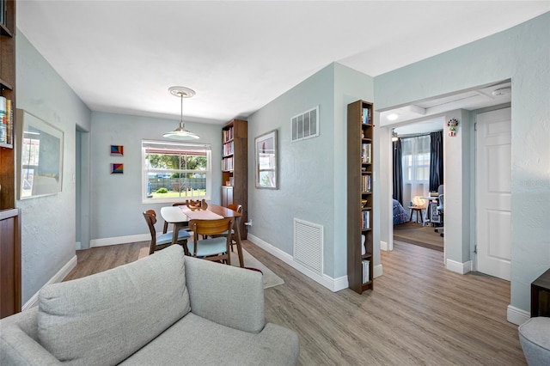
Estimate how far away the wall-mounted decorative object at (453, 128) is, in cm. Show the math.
Opposite edges: (453, 118), (450, 136)
True span ≈ 26.9 cm
Apparent span = √((453 - 450)² + (136 - 118)²) = 18 px
Focal length ≈ 240 px
Depth = focal length × true span / apparent span = 240 × 26.9 / 18 = 358.7 cm
